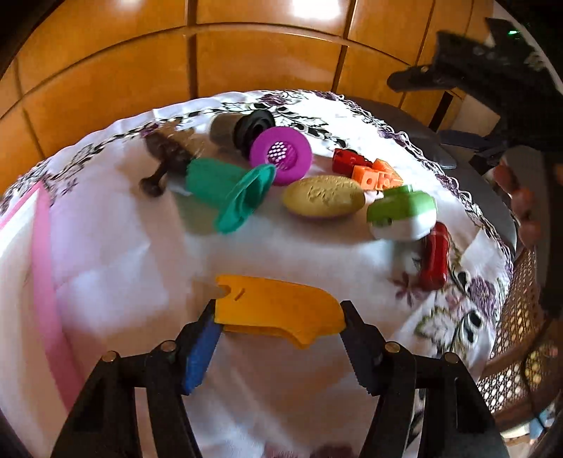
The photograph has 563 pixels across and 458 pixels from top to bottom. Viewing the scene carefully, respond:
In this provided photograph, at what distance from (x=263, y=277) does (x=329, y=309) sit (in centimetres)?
5.2

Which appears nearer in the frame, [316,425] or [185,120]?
[316,425]

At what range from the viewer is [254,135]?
185 millimetres

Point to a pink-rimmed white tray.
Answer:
[21,247]

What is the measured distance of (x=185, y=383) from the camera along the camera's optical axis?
2.24 inches

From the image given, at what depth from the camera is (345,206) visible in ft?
0.531

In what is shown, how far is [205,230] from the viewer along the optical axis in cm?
15.2

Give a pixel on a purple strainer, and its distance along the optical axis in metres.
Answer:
(282, 155), 0.182 metres

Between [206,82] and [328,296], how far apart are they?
0.462 metres

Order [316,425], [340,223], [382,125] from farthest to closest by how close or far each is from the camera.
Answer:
[382,125] → [340,223] → [316,425]

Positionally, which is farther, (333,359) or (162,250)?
(162,250)

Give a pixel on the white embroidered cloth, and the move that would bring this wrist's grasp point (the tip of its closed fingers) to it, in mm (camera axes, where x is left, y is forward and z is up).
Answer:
(141,268), offset (94, -5, 20)

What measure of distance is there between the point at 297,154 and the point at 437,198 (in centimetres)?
19.9

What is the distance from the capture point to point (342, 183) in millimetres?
168

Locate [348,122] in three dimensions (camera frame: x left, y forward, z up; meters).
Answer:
(-0.117, 0.310, 0.209)

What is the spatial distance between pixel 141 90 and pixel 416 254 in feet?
1.659

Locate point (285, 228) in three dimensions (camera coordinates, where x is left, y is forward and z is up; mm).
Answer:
(-4, 163, 13)

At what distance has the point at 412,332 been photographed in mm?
122

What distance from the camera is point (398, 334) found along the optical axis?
122mm

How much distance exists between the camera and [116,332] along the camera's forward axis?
9.8cm
